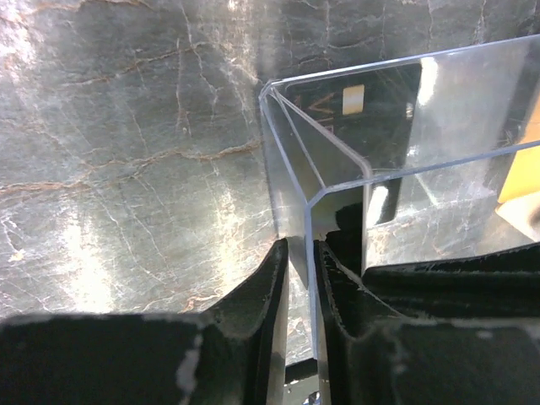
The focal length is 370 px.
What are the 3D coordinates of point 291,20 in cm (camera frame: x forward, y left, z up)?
(12.0, -0.7, 6.0)

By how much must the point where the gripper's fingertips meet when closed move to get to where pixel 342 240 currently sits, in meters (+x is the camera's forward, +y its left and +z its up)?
(-0.017, -0.013, 0.005)

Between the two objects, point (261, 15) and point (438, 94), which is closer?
point (261, 15)

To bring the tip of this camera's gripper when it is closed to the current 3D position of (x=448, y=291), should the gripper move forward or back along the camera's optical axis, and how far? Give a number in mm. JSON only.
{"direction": "back", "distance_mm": 48}

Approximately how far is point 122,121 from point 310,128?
0.07 metres

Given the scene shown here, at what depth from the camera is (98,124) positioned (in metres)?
0.12

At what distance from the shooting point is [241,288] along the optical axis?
0.318ft

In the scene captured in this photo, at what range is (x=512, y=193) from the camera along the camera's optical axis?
21.4cm

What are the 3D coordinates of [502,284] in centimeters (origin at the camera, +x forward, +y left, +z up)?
(9.1, -6.2, -2.2)

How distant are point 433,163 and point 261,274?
11.1 cm

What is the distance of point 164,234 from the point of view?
0.16 m

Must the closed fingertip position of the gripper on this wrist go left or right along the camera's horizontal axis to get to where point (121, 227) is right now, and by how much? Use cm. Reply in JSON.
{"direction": "left", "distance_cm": 7.2}

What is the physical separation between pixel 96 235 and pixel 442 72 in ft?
0.52

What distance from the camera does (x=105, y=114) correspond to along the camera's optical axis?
122mm

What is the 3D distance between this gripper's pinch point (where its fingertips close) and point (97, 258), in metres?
0.09

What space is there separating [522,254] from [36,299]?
0.18m

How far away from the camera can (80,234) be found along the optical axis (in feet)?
0.49

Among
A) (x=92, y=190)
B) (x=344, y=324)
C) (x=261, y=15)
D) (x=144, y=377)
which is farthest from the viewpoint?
(x=92, y=190)

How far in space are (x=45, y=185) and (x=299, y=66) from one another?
0.10 meters

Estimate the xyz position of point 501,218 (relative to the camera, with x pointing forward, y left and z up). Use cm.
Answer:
(22.7, -15.4, -1.0)

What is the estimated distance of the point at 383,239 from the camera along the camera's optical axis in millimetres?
212

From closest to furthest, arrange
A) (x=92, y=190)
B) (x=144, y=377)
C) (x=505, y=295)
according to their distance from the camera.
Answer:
1. (x=144, y=377)
2. (x=505, y=295)
3. (x=92, y=190)

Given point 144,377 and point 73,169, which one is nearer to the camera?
point 144,377

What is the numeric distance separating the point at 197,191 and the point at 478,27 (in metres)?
0.13

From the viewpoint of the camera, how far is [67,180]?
133mm

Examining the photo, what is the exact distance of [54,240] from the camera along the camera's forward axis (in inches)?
5.77

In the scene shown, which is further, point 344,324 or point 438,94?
point 438,94
